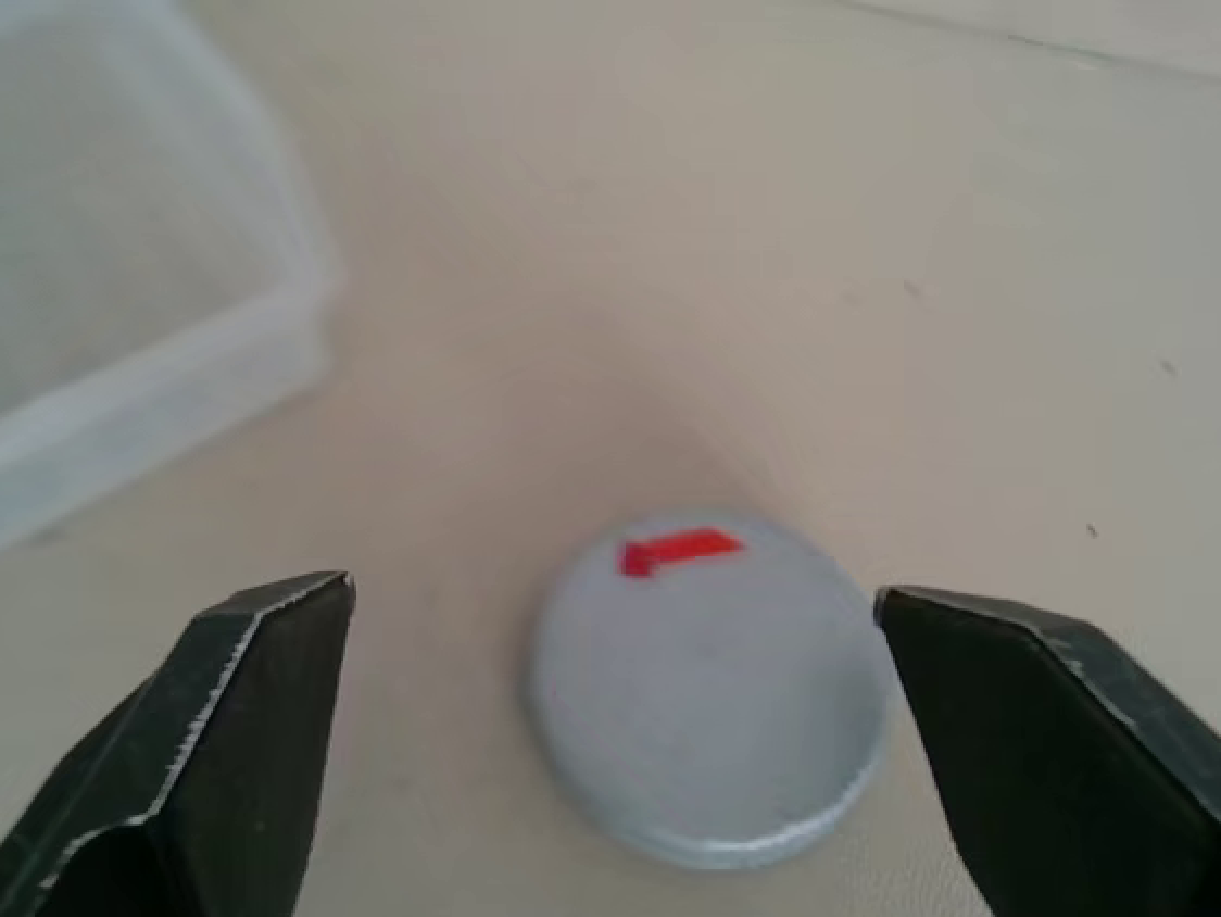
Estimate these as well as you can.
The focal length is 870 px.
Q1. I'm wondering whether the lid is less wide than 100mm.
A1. yep

